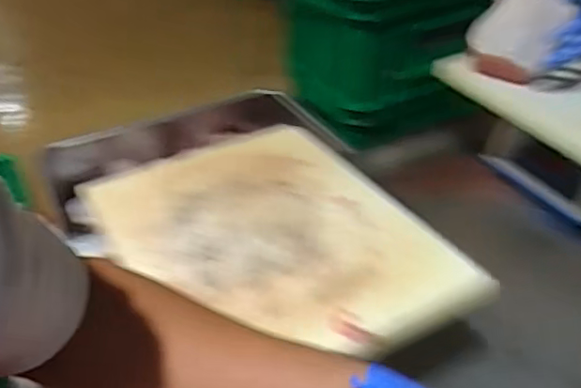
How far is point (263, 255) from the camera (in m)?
0.622
